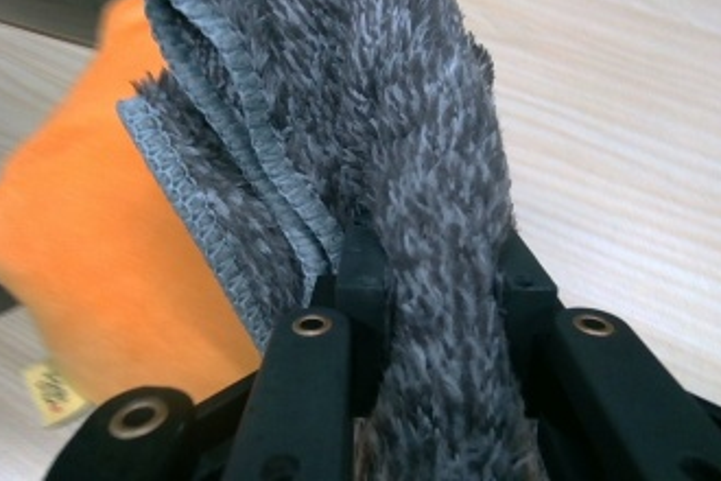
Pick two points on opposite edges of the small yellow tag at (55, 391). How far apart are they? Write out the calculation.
Actual size ≈ 1.8 cm
Edge pixels: (43, 362), (68, 420)
Size in the image = √((68 − 43)² + (420 − 362)²) = 63 px
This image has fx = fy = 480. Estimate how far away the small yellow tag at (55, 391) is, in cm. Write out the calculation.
Depth = focal length × actual size ÷ size in the image = 480 × 1.8 ÷ 63 = 13.7 cm
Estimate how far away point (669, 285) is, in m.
0.209
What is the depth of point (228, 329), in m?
0.106
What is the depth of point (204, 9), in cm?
8.8
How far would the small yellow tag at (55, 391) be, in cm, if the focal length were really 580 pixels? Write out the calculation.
Depth = focal length × actual size ÷ size in the image = 580 × 1.8 ÷ 63 = 16.6 cm
